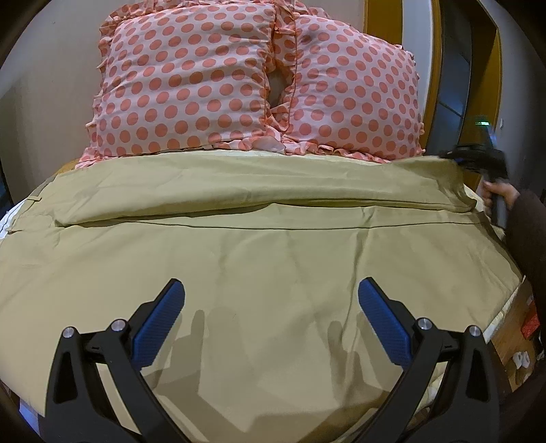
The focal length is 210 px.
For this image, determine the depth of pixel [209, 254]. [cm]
~16.6 cm

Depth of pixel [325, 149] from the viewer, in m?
~0.442 m

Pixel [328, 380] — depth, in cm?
~9.2 cm

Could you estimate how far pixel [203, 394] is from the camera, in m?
~0.081 m

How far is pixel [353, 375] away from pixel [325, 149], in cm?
~43.8 cm

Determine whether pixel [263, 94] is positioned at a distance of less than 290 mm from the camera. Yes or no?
no

